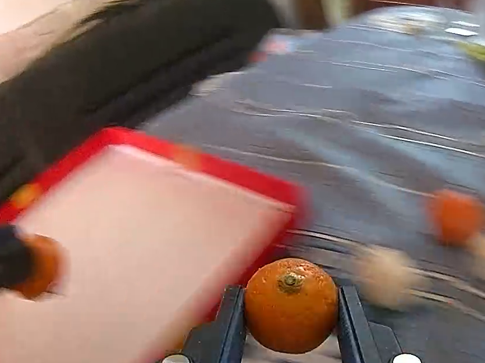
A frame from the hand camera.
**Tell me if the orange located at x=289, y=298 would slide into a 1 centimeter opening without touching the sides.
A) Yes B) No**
B

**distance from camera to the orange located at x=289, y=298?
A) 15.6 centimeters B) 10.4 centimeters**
B

